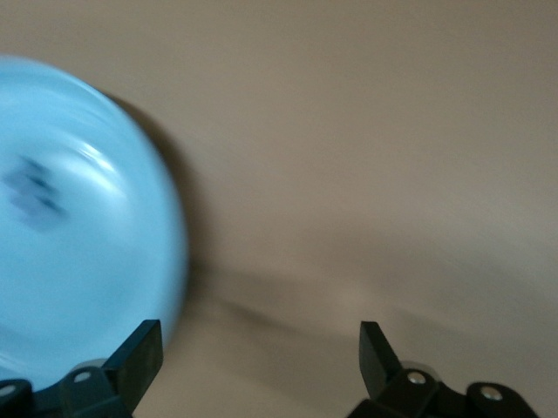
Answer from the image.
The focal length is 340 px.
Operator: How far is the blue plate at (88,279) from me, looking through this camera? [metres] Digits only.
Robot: 0.202
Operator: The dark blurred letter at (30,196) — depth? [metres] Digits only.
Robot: 0.202
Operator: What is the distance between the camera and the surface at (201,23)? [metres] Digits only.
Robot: 0.196
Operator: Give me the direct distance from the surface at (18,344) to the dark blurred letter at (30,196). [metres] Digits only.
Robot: 0.092
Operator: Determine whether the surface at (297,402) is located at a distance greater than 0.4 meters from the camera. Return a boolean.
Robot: False
